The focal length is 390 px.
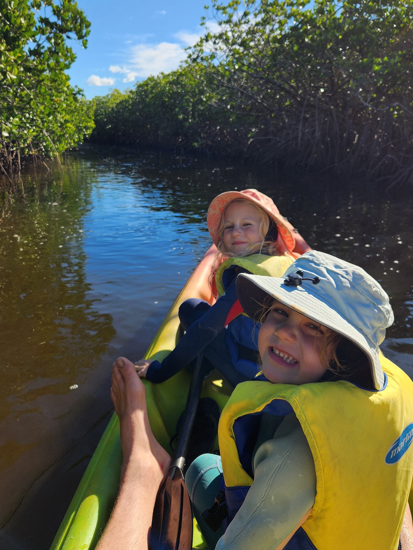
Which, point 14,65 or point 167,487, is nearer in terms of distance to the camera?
point 167,487

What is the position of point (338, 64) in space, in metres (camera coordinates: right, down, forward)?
(3.66, -5.87, 10.61)

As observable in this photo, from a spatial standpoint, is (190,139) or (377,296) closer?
(377,296)

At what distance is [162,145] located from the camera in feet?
101

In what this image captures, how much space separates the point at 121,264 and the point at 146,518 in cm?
430

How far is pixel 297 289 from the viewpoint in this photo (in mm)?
1129

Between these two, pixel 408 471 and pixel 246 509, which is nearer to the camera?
pixel 246 509

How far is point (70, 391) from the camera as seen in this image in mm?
2954

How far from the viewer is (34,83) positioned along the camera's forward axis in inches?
296

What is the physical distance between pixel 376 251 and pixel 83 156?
2247cm

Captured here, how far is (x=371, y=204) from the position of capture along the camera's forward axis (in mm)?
9194

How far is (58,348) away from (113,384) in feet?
4.81

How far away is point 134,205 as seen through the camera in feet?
32.0

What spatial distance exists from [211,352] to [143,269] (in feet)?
10.7

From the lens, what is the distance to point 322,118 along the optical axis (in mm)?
12903

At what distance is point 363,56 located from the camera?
10.4 m

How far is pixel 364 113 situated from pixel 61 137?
41.9ft

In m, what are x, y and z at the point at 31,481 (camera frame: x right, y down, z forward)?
(-0.99, 1.17, 2.24)

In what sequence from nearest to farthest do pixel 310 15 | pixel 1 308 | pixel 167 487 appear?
1. pixel 167 487
2. pixel 1 308
3. pixel 310 15

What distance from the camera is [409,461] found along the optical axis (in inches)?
43.2

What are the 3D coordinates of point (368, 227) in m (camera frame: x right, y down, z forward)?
(2.99, -0.88, 7.20)

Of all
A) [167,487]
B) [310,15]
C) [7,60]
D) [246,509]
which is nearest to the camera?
[246,509]

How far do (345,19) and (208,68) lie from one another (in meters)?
5.80
